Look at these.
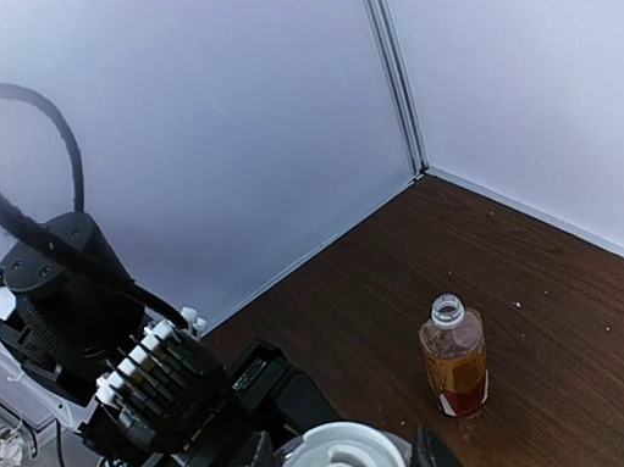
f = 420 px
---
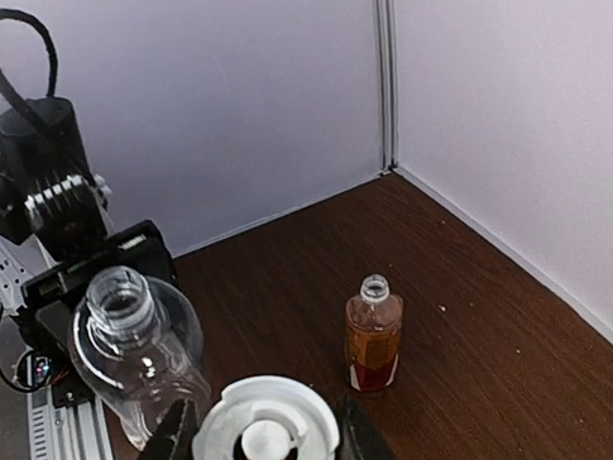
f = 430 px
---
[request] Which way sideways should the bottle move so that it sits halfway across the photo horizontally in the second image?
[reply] right
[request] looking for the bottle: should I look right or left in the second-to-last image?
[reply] right
